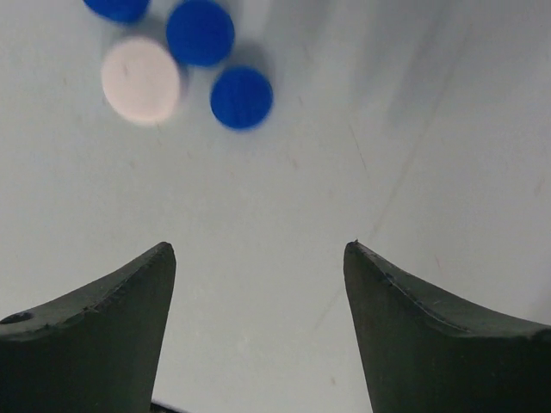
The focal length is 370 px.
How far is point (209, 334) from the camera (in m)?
0.23
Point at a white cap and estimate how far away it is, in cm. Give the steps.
Location: (141, 79)
Edges: (141, 36), (141, 125)
Span in the image = 125 - 36 = 89 px
Physical span ≈ 4.0 cm
Depth = focal length × physical span / span in the image = 370 × 4.0 / 89 = 16.6 cm
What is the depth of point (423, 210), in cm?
19.7
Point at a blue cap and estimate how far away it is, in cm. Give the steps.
Location: (241, 97)
Edges: (230, 127), (253, 69)
Span in the image = √((253 - 230)² + (127 - 69)²) = 62 px
Physical span ≈ 3.0 cm
Depth = focal length × physical span / span in the image = 370 × 3.0 / 62 = 17.9 cm
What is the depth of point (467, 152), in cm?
18.6
